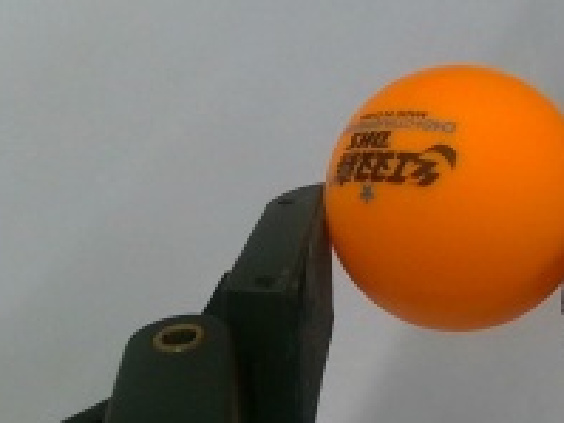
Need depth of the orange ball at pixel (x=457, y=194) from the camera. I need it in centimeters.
7.1
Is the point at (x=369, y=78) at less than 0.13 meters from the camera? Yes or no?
no
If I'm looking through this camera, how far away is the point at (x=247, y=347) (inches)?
2.9
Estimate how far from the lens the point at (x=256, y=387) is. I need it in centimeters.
7.5
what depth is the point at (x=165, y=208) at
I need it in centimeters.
21.8
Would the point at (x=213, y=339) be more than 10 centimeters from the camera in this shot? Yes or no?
no
